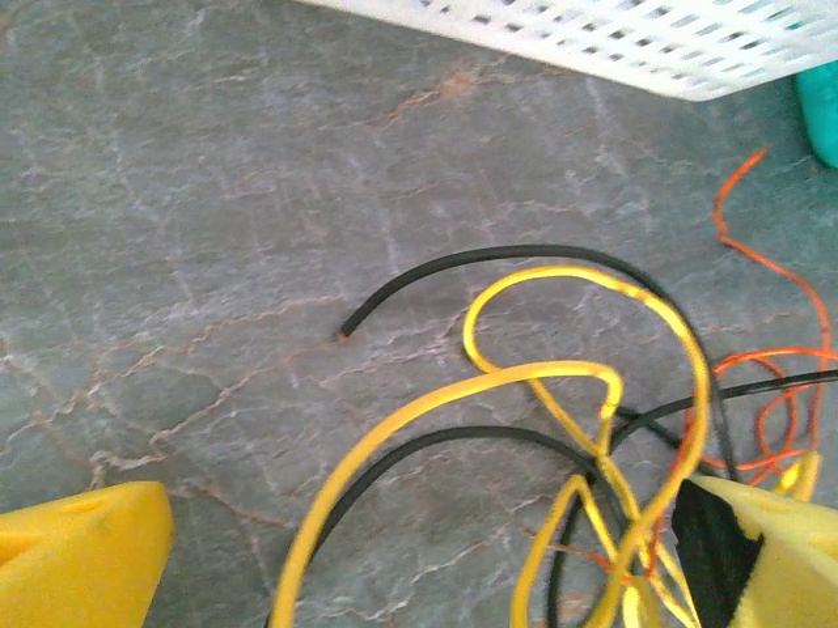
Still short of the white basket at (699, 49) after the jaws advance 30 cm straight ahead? No
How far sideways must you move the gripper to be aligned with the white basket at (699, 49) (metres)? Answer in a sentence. Lining my fingers up with the white basket at (699, 49) takes a sideways move of 0.090 m right.
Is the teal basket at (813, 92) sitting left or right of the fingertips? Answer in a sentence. Aligning the TCP with the teal basket at (813, 92) requires a shift to the right.
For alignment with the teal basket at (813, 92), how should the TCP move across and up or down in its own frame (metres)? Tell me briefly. Shift 0.187 m right and 0.062 m up.
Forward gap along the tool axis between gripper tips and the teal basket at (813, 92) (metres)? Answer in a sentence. The along-axis distance from the fingertips to the teal basket at (813, 92) works out to 0.200 m.
